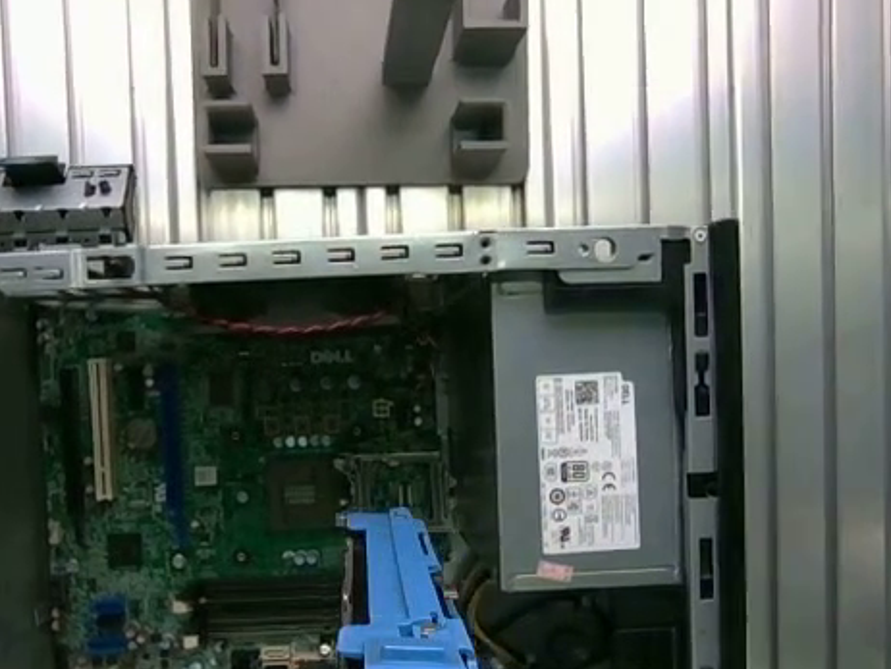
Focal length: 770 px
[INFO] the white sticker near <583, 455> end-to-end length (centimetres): 7.7
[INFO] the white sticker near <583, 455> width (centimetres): 4.3
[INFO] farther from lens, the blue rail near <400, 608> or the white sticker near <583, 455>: white sticker
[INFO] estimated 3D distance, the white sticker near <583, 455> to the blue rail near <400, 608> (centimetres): 19.0
